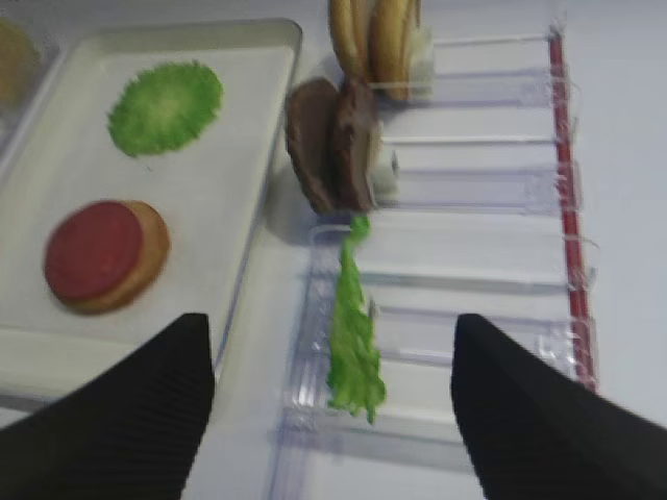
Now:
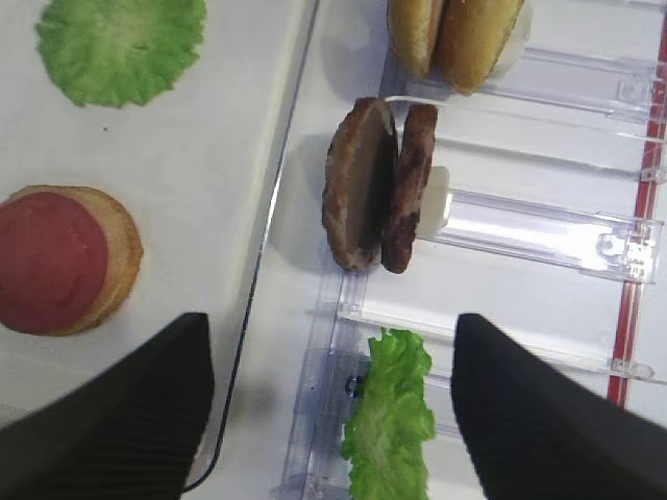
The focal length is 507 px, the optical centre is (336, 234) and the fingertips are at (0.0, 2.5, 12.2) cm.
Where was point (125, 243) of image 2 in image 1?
[156, 232]
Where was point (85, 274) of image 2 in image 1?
[124, 252]
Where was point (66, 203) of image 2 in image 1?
[116, 207]
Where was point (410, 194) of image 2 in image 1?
[342, 112]
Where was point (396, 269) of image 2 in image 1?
[346, 181]
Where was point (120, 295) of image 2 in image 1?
[150, 271]
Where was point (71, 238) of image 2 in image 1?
[116, 228]
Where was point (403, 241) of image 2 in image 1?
[342, 143]
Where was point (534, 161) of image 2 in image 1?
[466, 146]
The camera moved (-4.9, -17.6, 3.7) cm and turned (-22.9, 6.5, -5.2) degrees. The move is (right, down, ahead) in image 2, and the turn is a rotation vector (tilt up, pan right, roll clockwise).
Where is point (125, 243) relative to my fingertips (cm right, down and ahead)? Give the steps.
Match in image 1: (156, 232)
Lens distortion: small
With the camera's turn undone = (156, 232) rotated by (22.9, -6.5, 5.2) degrees = (77, -11)
Disparity in y = -11 - 243 = -254 px
Pixels from centre = -11 - 234 = -245 px
Depth = (focal length * move down - pixels from centre * move ahead) / disparity = (507 * (-17.6) - (-245) * 3.7) / (-254) = (-8923.2 - (-906.5)) / (-254) = -8016.7 / (-254) = 31.6 cm
Right of the camera = (x - centre x) * depth / focal length = (125 - 336) * 31.6 / 507 = -13.2 cm
Down from the camera = (y - centre y) * depth / focal length = (243 - 234) * 31.6 / 507 = 0.6 cm
From the fingertips = (right, down, depth) - fingertips = (-13.2, 0.6, 31.6) - (0.0, 2.5, 12.2) = (-13.2, -1.9, 19.4) cm
Would closing now pinch that exact spot? no
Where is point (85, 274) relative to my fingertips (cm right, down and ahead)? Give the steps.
Match in image 1: (124, 252)
Lens distortion: small
With the camera's turn undone = (124, 252) rotated by (22.9, -6.5, 5.2) degrees = (41, 9)
Disparity in y = 9 - 274 = -265 px
Pixels from centre = 9 - 234 = -225 px
Depth = (focal length * move down - pixels from centre * move ahead) / disparity = (507 * (-17.6) - (-225) * 3.7) / (-265) = (-8923.2 - (-832.5)) / (-265) = -8090.7 / (-265) = 30.5 cm
Right of the camera ≈ -14.9 cm
Down from the camera ≈ 2.4 cm
From the fingertips = (right, down, depth) - fingertips = (-14.9, 2.4, 30.5) - (0.0, 2.5, 12.2) = (-14.9, -0.1, 18.3) cm
Would closing now pinch that exact spot? no
